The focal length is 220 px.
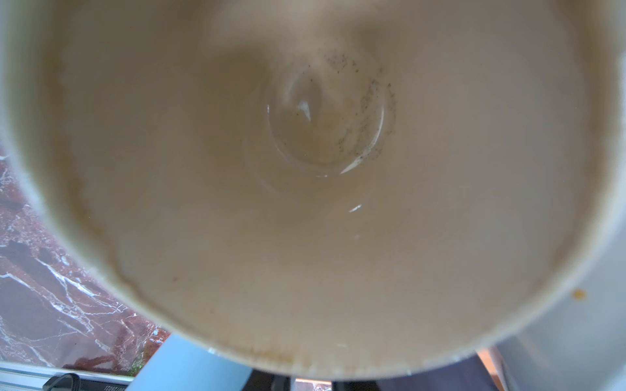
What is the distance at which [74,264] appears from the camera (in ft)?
0.617

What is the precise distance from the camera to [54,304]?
21.3 centimetres

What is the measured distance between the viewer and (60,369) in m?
0.257

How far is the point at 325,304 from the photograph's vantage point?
0.209ft

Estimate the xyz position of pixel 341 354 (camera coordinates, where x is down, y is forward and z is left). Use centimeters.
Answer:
(3.7, 5.4, -0.7)

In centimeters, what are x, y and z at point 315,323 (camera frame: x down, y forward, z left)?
(3.3, 6.0, -0.1)

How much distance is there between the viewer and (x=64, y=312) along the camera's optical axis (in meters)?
0.215

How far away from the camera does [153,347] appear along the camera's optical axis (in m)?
0.215

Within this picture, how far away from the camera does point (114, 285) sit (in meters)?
0.052

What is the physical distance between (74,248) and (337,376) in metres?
0.065

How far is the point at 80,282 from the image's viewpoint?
0.195 metres

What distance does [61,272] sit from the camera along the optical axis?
194 millimetres

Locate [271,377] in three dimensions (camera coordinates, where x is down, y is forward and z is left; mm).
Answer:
(46, 59, 11)
